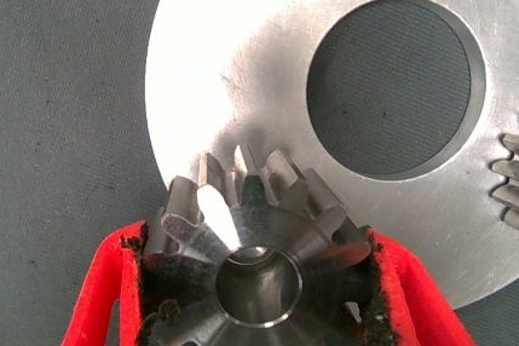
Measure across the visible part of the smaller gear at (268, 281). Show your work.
Actual span ≈ 3.9 cm
Edges: (159, 214), (342, 328)
Span in the image = √((342 − 159)² + (328 − 214)²) = 216 px
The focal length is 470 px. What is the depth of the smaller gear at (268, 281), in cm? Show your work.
Depth = focal length × actual span / span in the image = 470 × 3.9 / 216 = 8.5 cm
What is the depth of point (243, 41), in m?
0.132
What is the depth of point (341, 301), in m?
0.084
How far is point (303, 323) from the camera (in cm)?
8.3
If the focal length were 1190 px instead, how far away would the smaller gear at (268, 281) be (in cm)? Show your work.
Depth = focal length × actual span / span in the image = 1190 × 3.9 / 216 = 21.5 cm
